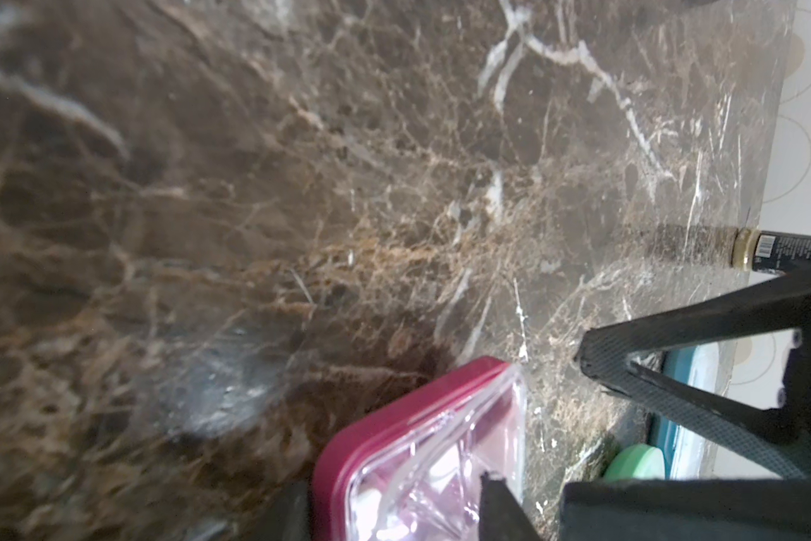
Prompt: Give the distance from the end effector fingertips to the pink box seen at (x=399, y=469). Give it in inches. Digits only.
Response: 0.3

